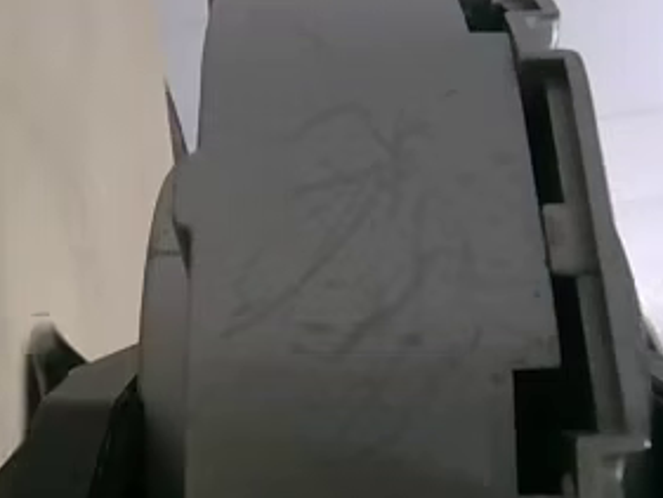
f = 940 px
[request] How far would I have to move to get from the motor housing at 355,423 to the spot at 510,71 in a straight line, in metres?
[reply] The motor housing at 355,423 and the spot at 510,71 are 0.038 m apart.
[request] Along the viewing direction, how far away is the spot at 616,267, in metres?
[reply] The range from the camera to the spot at 616,267 is 0.077 m.
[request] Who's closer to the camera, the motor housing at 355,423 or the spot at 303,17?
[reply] Of the motor housing at 355,423 and the spot at 303,17, the lower depth value goes to the motor housing at 355,423.
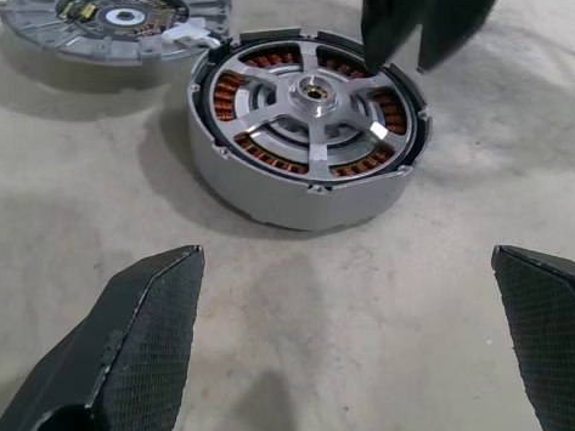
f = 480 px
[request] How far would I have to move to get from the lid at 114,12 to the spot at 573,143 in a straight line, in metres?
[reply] The lid at 114,12 and the spot at 573,143 are 0.231 m apart.
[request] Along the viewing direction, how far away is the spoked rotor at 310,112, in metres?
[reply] The range from the camera to the spoked rotor at 310,112 is 0.184 m.
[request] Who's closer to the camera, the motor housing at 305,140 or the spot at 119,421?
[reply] Of the motor housing at 305,140 and the spot at 119,421, the lower depth value goes to the spot at 119,421.
